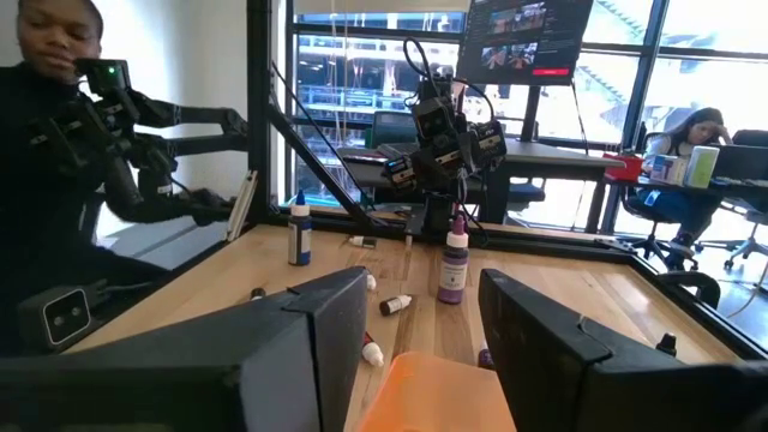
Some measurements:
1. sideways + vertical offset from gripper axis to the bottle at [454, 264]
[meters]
Right: 0.071 m; down: 0.186 m.
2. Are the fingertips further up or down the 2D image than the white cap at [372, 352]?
Up.
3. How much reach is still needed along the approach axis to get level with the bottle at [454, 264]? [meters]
0.368 m.
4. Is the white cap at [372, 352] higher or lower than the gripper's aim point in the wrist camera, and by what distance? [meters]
Down: 0.212 m.
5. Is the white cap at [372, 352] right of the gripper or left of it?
Left.
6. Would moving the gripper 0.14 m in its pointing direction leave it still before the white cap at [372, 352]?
Yes.
